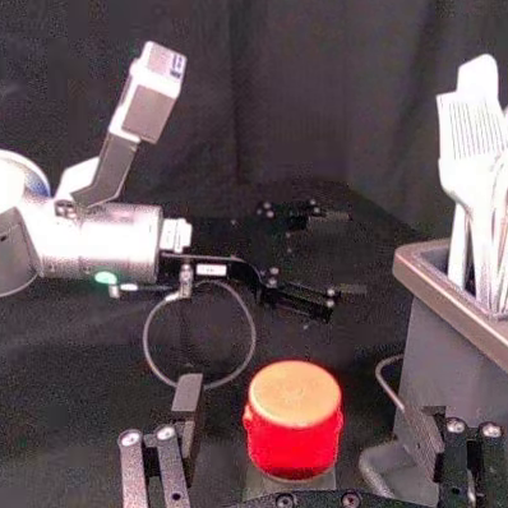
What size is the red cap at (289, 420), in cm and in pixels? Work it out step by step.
True span ≈ 3.0 cm
Edges: (244, 420), (342, 420)
Span in the image = 342 - 244 = 98 px
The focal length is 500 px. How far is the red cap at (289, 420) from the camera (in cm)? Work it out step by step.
Distance = focal length · true span / span in the image = 500 · 3.0 / 98 = 15.3 cm
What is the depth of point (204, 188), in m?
0.82
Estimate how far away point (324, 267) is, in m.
0.58
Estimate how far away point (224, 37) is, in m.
0.74
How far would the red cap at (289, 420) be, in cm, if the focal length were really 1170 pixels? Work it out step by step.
Distance = focal length · true span / span in the image = 1170 · 3.0 / 98 = 35.8 cm
